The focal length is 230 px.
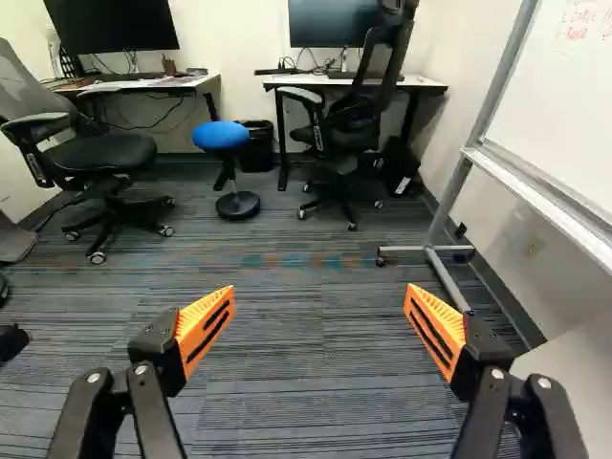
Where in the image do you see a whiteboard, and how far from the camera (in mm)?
[564, 115], 565 mm

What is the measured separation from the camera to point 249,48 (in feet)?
5.713

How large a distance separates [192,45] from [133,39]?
1.273 feet

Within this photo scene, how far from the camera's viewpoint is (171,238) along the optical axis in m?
1.472

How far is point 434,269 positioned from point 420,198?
0.794 meters

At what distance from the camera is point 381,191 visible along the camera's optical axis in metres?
1.960

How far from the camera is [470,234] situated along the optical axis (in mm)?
1336

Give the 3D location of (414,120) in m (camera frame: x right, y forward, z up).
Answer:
(0.891, 1.997, 1.049)

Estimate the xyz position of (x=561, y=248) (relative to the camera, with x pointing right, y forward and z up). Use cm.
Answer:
(93.7, 83.1, -3.4)

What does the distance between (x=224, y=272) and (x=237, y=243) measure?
0.774 feet

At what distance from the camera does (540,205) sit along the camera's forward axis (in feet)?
1.929

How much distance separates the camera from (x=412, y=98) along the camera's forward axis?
1872mm

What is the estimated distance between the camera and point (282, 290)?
46.62 inches

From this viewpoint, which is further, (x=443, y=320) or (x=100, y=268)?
(x=100, y=268)

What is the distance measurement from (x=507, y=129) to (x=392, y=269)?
2.612ft

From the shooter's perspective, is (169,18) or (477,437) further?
(169,18)

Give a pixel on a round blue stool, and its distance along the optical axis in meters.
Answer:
[221, 137], 1.238 meters

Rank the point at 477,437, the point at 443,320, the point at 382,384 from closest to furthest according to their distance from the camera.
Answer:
the point at 477,437, the point at 443,320, the point at 382,384

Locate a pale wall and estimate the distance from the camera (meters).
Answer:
[234,57], 1.783 meters

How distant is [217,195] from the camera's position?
1886mm
